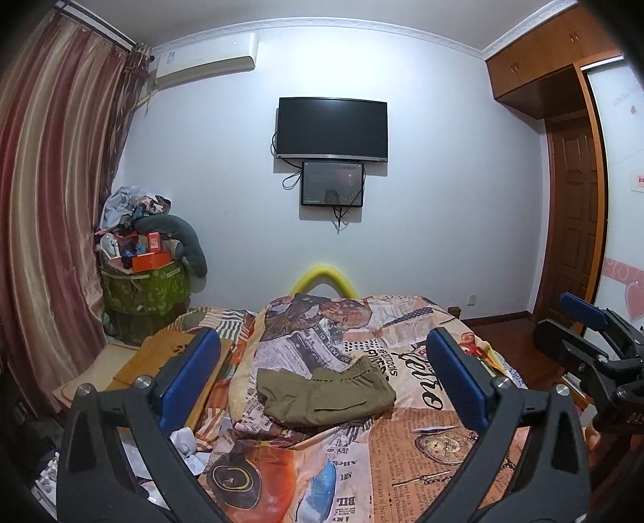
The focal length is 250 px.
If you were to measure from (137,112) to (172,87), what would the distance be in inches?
15.29

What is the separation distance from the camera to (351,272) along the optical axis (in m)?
1.726

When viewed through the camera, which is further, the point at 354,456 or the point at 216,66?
the point at 216,66

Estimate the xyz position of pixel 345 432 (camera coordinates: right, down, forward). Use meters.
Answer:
(0.046, 0.373, 0.435)

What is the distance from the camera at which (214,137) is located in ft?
4.882

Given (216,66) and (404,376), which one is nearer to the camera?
(404,376)

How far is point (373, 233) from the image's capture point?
5.482 ft

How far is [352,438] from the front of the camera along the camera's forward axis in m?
0.420

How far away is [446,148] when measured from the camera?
1550mm

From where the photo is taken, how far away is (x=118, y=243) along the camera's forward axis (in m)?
1.291

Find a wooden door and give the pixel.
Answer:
(572, 225)

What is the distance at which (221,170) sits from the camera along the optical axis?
1.543 m

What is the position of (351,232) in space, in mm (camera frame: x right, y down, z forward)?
(190, -178, 1664)

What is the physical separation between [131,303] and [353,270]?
1552 millimetres

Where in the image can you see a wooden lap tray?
[161, 362]

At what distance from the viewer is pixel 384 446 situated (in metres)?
0.363

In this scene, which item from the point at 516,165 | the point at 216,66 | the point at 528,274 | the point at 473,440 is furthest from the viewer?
the point at 528,274

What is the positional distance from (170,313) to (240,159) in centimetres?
115.4

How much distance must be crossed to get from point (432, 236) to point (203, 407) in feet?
5.632
